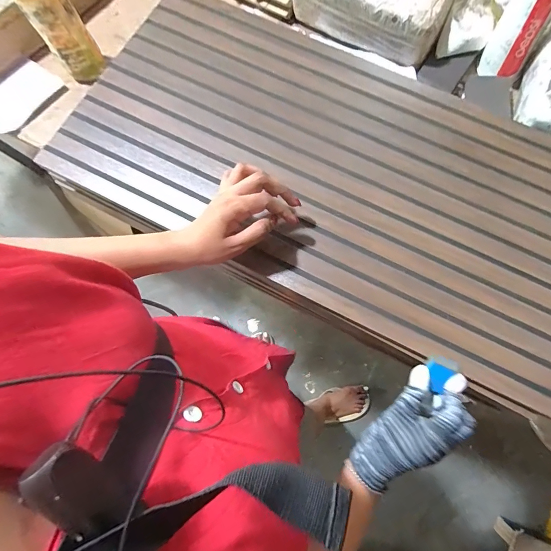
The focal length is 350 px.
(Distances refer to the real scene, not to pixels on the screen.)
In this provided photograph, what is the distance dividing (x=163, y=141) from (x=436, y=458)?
1.785 feet

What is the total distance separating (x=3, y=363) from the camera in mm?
183

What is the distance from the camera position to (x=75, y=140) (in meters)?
0.570

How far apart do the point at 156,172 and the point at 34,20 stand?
0.373m

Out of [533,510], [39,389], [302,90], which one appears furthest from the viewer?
[533,510]

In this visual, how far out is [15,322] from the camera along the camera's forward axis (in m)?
0.197

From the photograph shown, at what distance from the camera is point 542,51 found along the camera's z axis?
0.536 meters

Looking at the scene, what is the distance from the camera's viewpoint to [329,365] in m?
1.368

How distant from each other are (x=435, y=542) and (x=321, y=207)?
1340 millimetres

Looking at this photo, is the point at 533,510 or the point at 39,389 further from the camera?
the point at 533,510

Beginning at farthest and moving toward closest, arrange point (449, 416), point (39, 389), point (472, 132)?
point (472, 132) → point (449, 416) → point (39, 389)

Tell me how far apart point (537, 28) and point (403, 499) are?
1.367 meters

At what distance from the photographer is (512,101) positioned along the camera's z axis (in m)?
0.602

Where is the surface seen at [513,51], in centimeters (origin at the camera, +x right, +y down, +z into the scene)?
(39.6, -36.6, 55.7)

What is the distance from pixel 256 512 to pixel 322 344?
47.31 inches

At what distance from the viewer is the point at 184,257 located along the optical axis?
16.91 inches

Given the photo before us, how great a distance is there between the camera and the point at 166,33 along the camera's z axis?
61.7cm

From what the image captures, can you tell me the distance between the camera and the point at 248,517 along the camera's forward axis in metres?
0.196

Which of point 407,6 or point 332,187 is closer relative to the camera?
point 332,187

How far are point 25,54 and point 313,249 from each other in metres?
0.736

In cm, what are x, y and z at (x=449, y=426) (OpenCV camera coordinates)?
(18.5, 16.0, 33.1)

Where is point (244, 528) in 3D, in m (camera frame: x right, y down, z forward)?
(-0.017, 0.147, 0.192)

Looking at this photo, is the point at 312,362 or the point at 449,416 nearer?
the point at 449,416
